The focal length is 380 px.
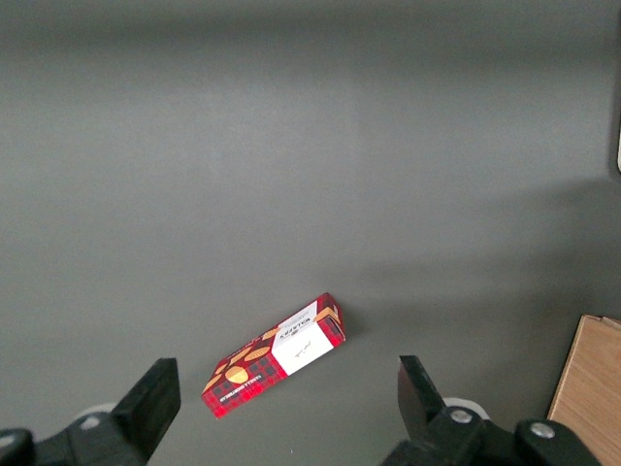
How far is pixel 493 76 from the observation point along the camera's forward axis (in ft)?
1.681

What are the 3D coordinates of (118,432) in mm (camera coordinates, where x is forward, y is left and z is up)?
(94, 49, -49)

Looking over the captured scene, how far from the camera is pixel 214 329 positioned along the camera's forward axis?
58.2 centimetres

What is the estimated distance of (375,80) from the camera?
51.6 cm

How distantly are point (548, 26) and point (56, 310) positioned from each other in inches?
32.24

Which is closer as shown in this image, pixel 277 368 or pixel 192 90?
pixel 277 368

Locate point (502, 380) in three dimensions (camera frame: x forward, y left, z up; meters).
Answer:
(0.588, -0.297, -0.223)

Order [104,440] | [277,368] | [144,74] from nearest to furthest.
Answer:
[104,440], [277,368], [144,74]

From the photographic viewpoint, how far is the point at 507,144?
527 millimetres

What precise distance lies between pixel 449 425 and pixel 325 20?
21.00 inches

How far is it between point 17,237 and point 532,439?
69.0 centimetres

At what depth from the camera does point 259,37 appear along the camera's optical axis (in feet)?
1.674

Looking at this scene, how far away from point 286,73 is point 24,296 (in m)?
0.522

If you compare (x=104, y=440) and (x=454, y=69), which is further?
(x=454, y=69)

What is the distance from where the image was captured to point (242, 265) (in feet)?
1.849

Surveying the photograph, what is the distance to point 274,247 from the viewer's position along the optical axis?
558mm

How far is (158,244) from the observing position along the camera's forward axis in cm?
56.1

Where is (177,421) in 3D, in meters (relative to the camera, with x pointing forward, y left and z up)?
(0.639, 0.233, -0.314)

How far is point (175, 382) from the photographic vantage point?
0.450 feet

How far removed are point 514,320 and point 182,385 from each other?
1.773ft

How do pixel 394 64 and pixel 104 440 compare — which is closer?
pixel 104 440

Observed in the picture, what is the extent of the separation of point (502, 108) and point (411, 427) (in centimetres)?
52.3

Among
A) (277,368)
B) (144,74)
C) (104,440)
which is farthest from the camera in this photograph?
(144,74)
